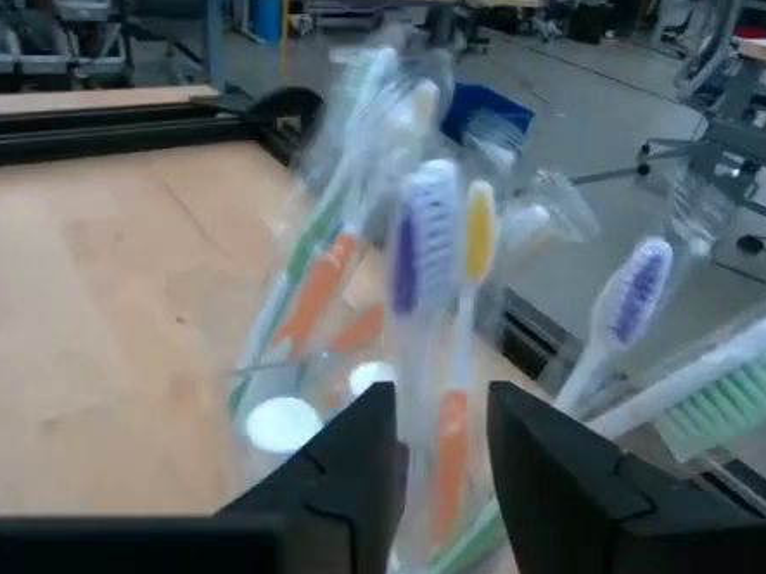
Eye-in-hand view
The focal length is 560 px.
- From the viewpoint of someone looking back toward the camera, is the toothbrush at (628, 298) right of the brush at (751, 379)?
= yes
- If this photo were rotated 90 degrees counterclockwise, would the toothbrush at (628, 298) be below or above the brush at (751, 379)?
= below
